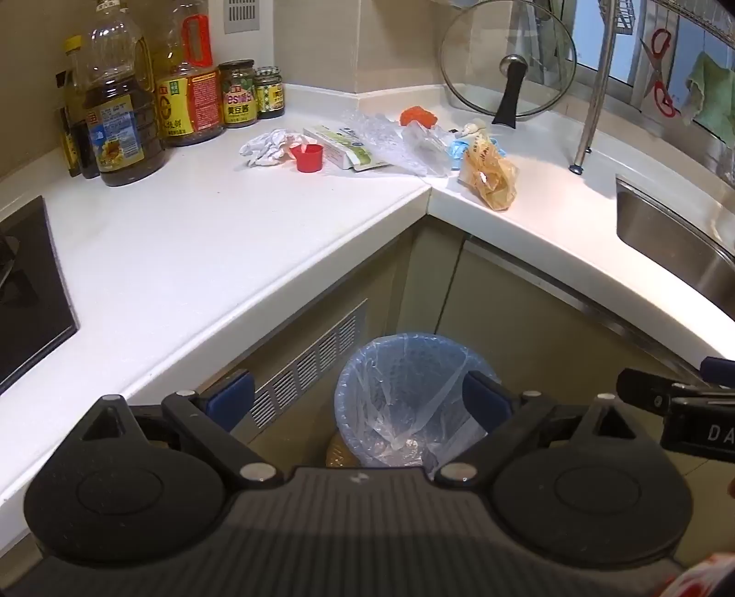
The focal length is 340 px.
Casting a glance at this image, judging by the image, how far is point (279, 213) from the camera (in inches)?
12.85

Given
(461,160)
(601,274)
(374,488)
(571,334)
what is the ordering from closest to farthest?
(374,488) → (601,274) → (571,334) → (461,160)

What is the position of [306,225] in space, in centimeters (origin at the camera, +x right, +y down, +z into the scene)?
(-4.7, -6.2, 31.2)

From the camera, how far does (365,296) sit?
434mm

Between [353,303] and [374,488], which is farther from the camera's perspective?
[353,303]

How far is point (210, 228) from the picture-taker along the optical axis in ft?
1.00

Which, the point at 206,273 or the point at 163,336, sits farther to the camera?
the point at 206,273

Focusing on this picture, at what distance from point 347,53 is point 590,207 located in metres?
0.45

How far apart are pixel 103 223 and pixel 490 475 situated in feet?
1.41

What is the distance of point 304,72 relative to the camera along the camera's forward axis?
547 millimetres

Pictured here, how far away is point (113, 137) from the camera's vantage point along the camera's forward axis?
331mm

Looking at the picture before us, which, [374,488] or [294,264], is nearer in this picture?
[374,488]

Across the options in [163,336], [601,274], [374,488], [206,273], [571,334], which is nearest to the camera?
[374,488]

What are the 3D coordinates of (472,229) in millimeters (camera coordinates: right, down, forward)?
(133, -72, 375)

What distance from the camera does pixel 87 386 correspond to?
173 millimetres

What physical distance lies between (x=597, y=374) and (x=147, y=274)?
20.64 inches

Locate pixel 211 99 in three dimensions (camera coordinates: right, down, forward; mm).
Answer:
(-237, -312, 457)

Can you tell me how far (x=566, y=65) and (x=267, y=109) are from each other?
2.492 feet

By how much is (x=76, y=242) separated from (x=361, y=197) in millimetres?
334

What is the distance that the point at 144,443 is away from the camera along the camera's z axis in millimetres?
61

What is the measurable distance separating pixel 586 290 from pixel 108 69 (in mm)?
641

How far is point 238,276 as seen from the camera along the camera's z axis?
10.11 inches

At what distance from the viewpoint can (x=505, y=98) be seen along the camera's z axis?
61.2 centimetres
